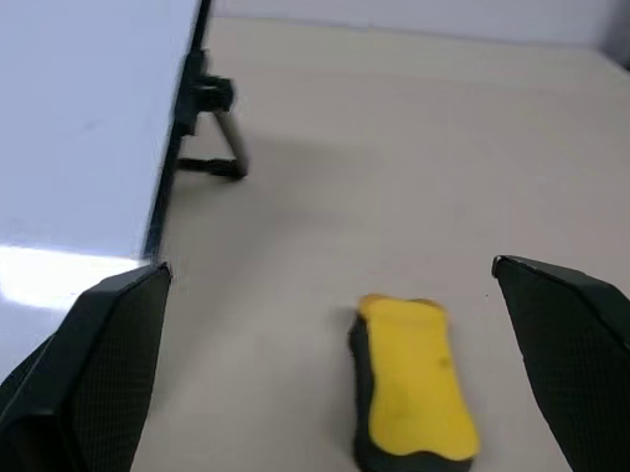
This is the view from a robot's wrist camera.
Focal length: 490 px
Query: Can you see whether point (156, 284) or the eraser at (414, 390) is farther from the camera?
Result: Looking at point (156, 284) and the eraser at (414, 390), the one further back is the eraser at (414, 390).
